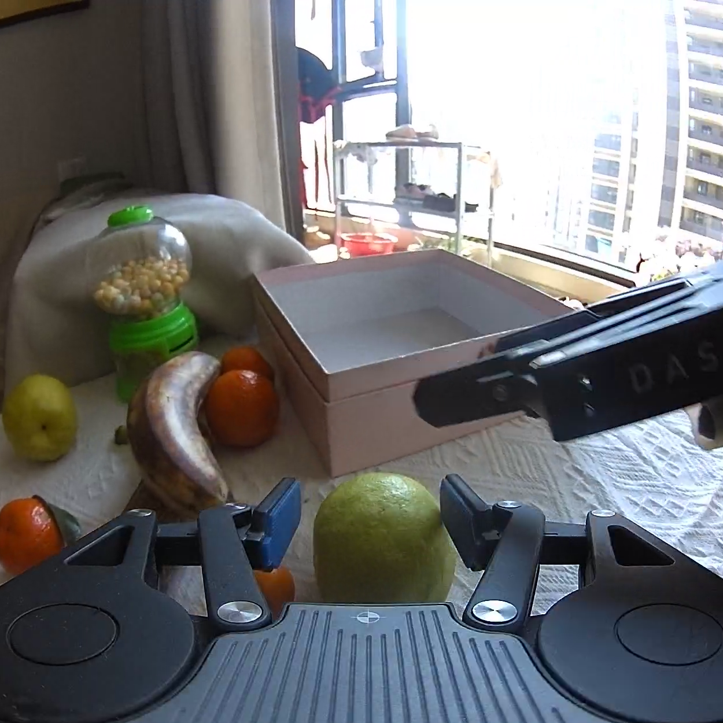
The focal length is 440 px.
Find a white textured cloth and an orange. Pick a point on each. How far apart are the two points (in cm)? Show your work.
White textured cloth: at (646, 471), depth ≈ 23.2 cm
Orange: at (241, 403), depth ≈ 24.6 cm
Difference in the image plane ≈ 25.6 cm
Depth difference = 24.6 − 23.2 = 1.4 cm
Total distance = √(difference in the image plane² + depth difference²) = √(25.6² + 1.4²) = 25.6 cm
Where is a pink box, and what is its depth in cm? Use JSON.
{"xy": [353, 332], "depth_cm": 39.7}
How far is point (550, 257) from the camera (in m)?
1.96
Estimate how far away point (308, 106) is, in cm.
128.2
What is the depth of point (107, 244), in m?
0.26
